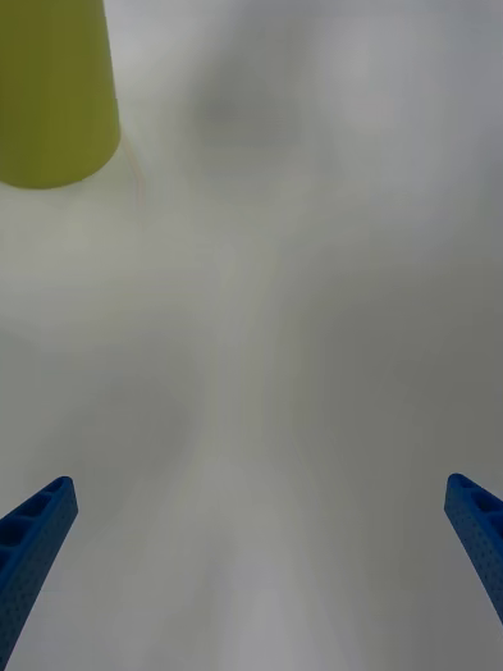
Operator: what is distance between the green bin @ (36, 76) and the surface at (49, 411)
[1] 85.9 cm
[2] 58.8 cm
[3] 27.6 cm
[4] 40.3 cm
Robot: [3] 27.6 cm
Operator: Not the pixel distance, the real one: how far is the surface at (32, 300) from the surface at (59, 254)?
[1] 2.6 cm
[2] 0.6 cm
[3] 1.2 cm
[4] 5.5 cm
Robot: [4] 5.5 cm
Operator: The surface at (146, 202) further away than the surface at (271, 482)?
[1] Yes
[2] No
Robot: [1] Yes
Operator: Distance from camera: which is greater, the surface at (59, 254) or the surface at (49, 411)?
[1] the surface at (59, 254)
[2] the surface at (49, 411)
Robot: [1] the surface at (59, 254)
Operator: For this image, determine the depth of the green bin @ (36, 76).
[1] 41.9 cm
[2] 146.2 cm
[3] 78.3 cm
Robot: [1] 41.9 cm
